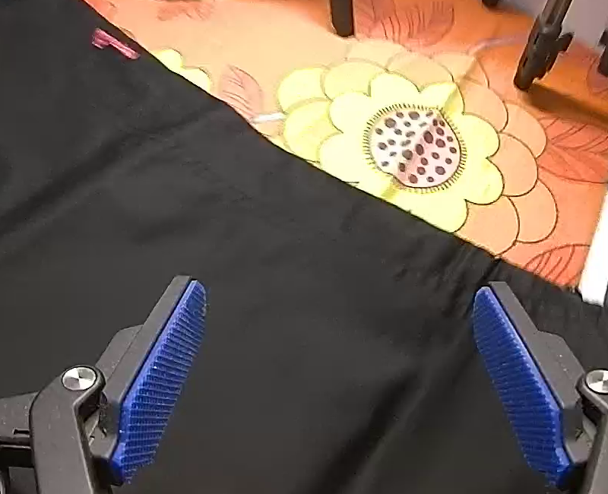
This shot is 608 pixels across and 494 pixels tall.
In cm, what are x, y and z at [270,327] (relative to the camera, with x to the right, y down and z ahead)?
(-1.3, 3.2, 18.4)

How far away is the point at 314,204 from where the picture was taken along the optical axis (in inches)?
8.41

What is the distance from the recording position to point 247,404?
169mm

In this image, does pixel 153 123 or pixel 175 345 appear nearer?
pixel 175 345

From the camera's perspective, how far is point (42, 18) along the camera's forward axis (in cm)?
27.8

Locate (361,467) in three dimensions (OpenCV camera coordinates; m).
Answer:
(0.019, 0.081, 0.157)

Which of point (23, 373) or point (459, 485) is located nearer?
point (459, 485)

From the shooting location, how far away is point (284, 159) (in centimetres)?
23.0

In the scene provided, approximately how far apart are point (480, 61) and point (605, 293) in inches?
6.88

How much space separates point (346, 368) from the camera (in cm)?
17.5

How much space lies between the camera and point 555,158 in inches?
9.30

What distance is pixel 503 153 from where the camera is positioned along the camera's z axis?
237 mm

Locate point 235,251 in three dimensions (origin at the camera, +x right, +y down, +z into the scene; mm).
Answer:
(-29, 2, 201)

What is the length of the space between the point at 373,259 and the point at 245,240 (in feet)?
0.18

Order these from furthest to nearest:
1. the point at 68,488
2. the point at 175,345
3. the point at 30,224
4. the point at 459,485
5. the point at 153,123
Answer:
the point at 153,123 → the point at 30,224 → the point at 459,485 → the point at 175,345 → the point at 68,488

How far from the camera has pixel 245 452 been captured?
15.9 centimetres

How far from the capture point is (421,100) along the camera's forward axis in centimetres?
25.2

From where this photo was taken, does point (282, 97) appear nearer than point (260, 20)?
Yes

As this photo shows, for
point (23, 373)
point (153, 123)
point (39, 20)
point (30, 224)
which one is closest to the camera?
point (23, 373)

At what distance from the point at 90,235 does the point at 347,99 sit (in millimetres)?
153

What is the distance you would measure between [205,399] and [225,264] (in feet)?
0.19

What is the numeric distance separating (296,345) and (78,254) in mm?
103

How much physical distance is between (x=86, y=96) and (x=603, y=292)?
11.39 inches
